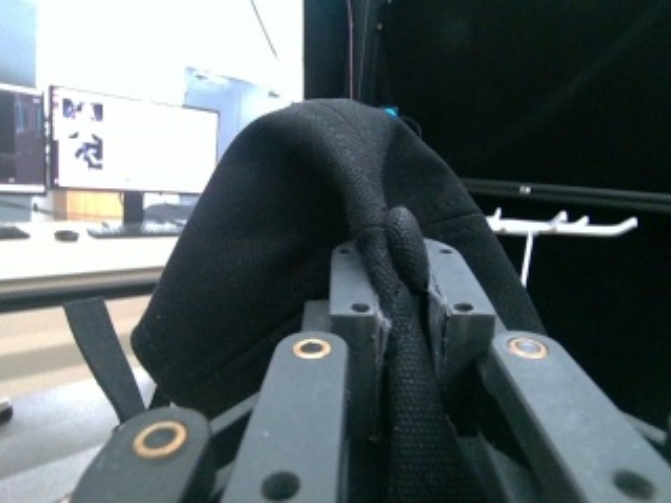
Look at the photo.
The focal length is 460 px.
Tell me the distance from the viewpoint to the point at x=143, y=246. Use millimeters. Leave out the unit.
1572
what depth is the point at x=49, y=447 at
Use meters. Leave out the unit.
1.613
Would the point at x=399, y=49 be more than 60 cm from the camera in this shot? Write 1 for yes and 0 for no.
1
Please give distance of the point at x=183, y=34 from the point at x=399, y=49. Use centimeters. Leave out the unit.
188.0
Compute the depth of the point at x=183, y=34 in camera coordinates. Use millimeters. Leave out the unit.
2737
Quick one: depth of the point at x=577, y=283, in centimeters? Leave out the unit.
110.0
